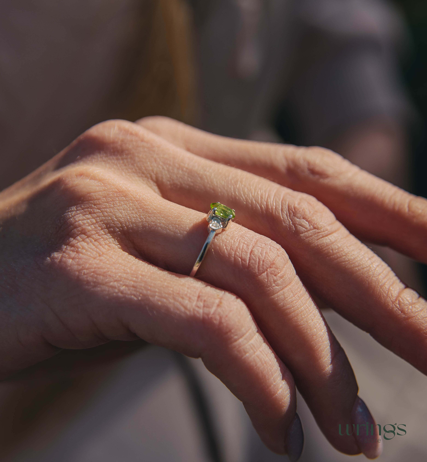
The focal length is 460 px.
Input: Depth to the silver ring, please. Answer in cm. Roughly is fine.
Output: Close to 12 cm.
